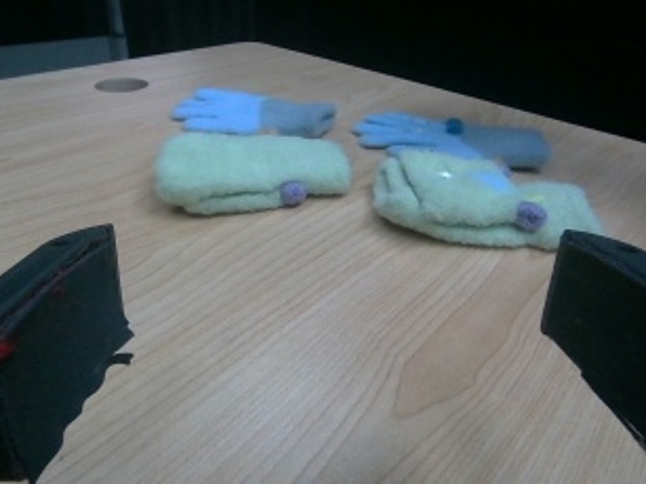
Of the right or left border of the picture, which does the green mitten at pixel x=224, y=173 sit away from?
right
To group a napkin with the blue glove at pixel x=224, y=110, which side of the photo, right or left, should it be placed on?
left
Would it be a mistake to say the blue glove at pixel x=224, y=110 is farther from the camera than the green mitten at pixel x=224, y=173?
no
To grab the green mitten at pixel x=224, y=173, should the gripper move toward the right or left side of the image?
left
